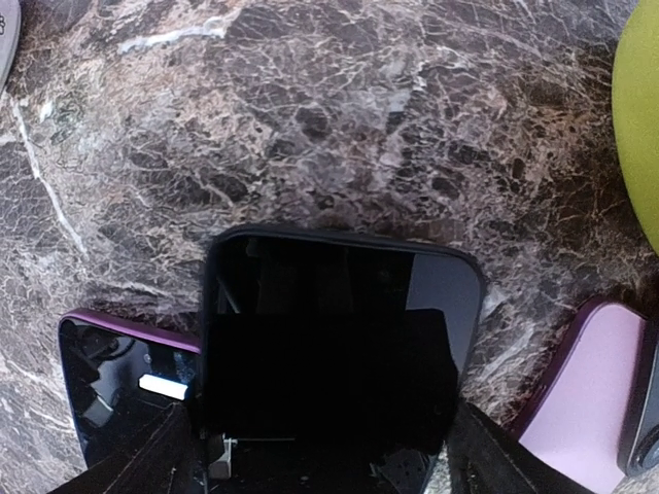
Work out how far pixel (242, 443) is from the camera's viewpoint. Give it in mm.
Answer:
88 mm.
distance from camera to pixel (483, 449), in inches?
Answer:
2.6 in.
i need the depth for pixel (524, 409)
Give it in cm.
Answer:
9.4 cm.
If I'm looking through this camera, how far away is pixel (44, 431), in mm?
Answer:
122 mm.
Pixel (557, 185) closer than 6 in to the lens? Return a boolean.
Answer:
True
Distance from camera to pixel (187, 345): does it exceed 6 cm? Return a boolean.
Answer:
True
